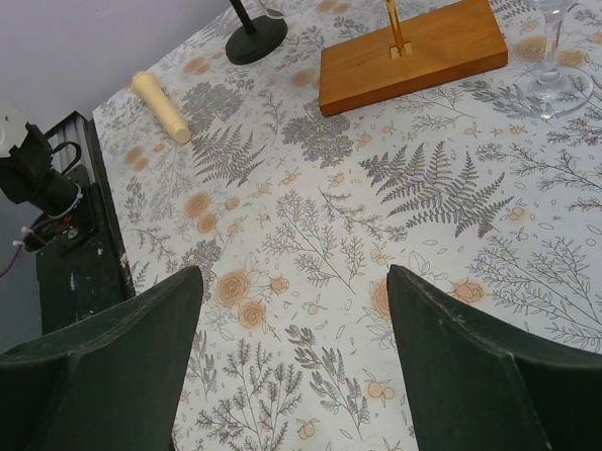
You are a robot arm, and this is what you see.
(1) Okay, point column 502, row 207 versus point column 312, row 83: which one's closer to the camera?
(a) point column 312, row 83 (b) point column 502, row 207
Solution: b
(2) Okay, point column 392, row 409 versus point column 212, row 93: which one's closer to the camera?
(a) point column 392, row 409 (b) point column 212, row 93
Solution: a
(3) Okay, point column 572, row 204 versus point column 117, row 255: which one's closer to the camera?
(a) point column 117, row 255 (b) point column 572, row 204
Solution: b
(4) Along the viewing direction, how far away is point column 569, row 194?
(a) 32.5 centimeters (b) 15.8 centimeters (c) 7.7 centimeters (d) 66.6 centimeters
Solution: a
